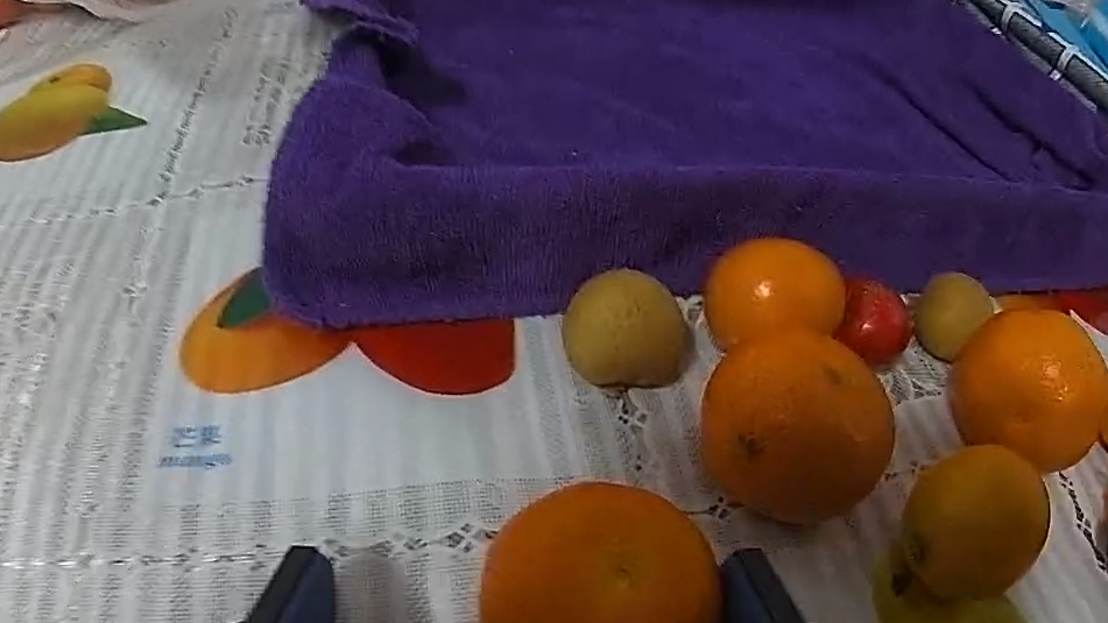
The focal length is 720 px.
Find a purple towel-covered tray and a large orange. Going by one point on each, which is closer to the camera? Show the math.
Purple towel-covered tray: pixel (655, 128), depth ≈ 23.1 cm
Large orange: pixel (602, 600), depth ≈ 10.0 cm
Depths: 10.0 < 23.1
Closer: large orange
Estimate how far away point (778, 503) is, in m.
0.132
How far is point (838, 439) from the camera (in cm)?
12.7
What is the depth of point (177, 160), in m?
0.212
